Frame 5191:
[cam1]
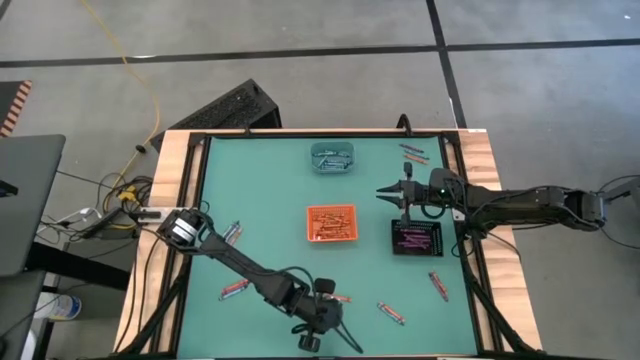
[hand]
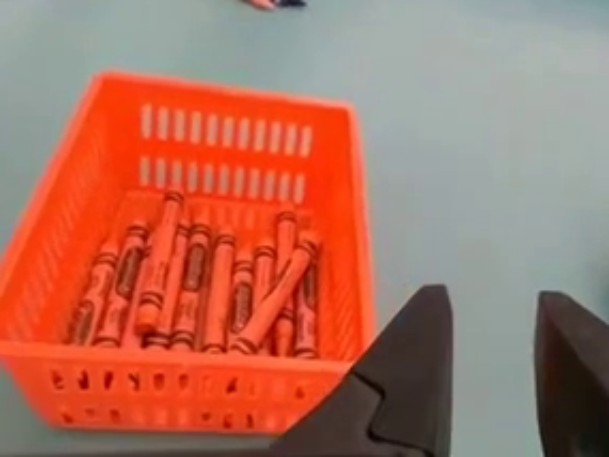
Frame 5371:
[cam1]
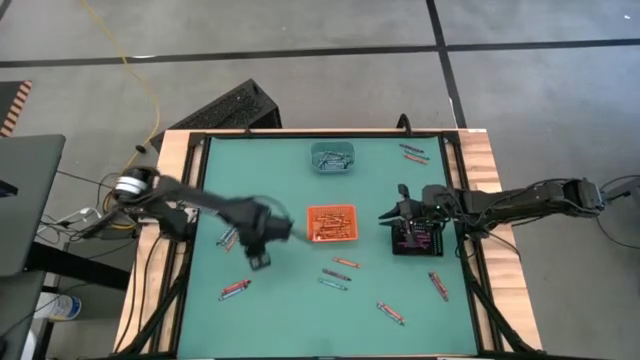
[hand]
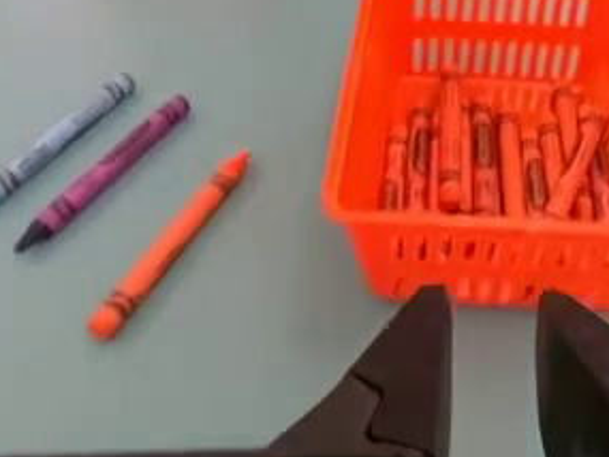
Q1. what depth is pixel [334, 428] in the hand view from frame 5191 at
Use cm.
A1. From the lens, pixel [334, 428] in the hand view from frame 5191 is about 6 centimeters away.

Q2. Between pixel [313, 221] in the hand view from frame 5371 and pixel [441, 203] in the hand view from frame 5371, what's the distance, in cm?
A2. Pixel [441, 203] in the hand view from frame 5371 lies at a distance from pixel [313, 221] in the hand view from frame 5371 of about 5 centimeters.

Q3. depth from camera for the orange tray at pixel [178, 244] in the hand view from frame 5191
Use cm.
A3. Seen from the camera, the orange tray at pixel [178, 244] in the hand view from frame 5191 lies at a depth of 30 centimeters.

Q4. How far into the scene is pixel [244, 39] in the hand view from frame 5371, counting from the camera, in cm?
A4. Looking through the camera, pixel [244, 39] in the hand view from frame 5371 is about 35 centimeters away.

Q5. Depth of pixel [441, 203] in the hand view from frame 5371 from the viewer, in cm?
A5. The camera depth at pixel [441, 203] in the hand view from frame 5371 is 25 centimeters.

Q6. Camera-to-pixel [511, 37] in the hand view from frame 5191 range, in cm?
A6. The z-distance from the camera to pixel [511, 37] in the hand view from frame 5191 is 54 centimeters.

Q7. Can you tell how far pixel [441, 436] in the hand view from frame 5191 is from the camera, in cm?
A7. Measured from the camera, pixel [441, 436] in the hand view from frame 5191 is 7 centimeters away.

